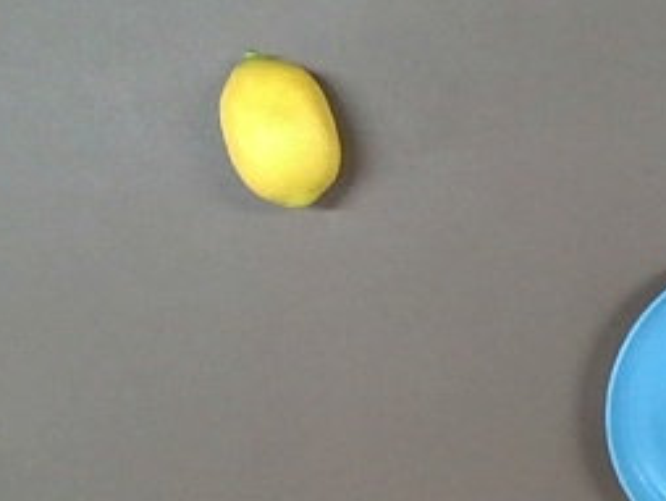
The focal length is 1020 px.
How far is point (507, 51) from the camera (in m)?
0.597
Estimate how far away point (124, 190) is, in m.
0.618
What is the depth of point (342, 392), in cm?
63.7
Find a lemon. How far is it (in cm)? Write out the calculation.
Position in the image: (276, 116)
Edges: (280, 59), (280, 203)
Apparent size = 203 - 59 = 144 px
Actual size ≈ 8.0 cm
Distance from the camera = focal length × actual size / apparent size = 1020 × 8.0 / 144 = 56.7 cm
